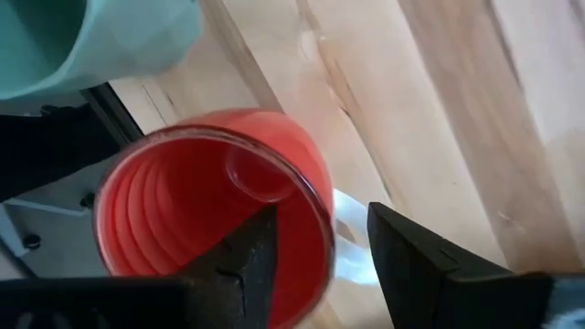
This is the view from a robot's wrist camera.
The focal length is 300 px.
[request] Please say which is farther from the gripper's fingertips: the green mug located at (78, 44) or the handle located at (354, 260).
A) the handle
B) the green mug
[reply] B
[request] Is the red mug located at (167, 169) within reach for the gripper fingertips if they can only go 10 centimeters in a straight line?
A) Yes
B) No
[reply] A
